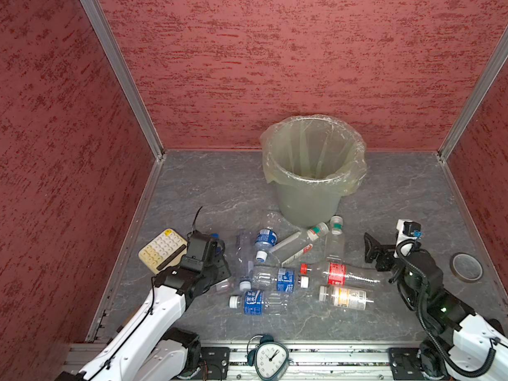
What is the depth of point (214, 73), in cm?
99.4
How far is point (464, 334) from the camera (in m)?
0.55
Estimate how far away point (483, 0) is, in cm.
82.1
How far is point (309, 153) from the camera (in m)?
1.03
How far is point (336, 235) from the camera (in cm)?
97.2
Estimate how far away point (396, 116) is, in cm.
113.5
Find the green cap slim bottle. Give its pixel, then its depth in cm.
(296, 242), 96.7 cm
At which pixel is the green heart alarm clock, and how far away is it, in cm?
(269, 358), 73.2 cm
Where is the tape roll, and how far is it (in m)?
(465, 265), 0.936 m
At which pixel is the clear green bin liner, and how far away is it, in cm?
(329, 151), 98.0 cm
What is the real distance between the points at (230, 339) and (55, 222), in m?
0.53
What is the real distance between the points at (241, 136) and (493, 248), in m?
0.98
